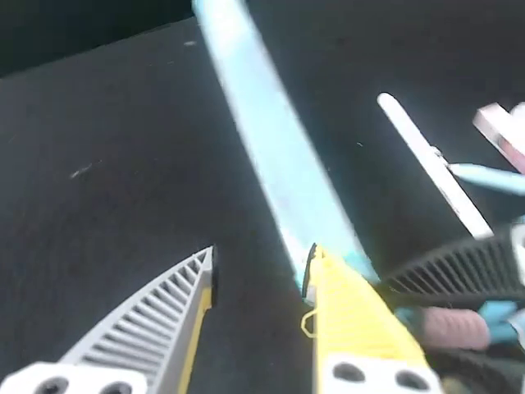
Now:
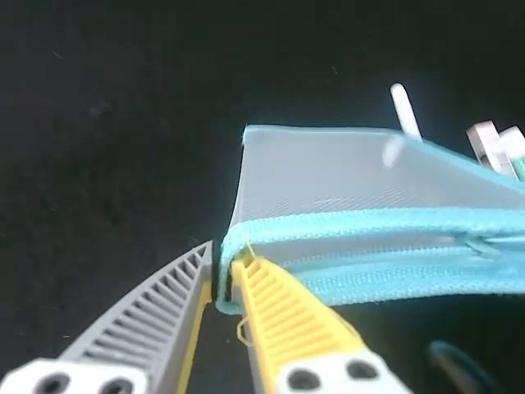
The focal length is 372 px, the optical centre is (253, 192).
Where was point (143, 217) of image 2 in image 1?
[113, 282]
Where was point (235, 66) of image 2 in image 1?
[203, 121]
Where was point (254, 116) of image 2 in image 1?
[226, 158]
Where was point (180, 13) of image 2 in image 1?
[151, 92]
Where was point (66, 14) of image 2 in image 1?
[51, 115]
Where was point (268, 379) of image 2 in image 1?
on the gripper
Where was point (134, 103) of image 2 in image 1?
[107, 173]
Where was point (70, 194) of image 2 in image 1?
[37, 272]
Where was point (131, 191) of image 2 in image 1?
[101, 257]
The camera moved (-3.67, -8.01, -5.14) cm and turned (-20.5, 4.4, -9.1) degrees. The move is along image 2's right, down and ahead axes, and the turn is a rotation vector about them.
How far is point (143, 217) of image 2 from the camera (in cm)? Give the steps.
Same point in image 1: (113, 282)
Lens distortion: small
Without the rotation = (113, 282) rotated by (20.5, -4.4, 9.1) degrees = (79, 122)
Parallax in y = 122 − 217 = -95 px
Pixels from centre = 122 − 192 = -70 px
Depth = (focal length × move down − pixels from centre × move ahead) / parallax = (372 × (-8.01) − (-70) × (-5.14)) / (-95) = (-2979.72 − 359.8) / (-95) = -3339.52 / (-95) = 35.2 cm
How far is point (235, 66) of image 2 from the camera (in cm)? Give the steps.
Same point in image 1: (203, 121)
Lens distortion: small
Without the rotation = (203, 121) rotated by (20.5, -4.4, 9.1) degrees = (189, -47)
Parallax in y = -47 − 66 = -113 px
Pixels from centre = -47 − 192 = -239 px
Depth = (focal length × move down − pixels from centre × move ahead) / parallax = (372 × (-8.01) − (-239) × (-5.14)) / (-113) = (-2979.72 − 1228.46) / (-113) = -4208.18 / (-113) = 37.2 cm
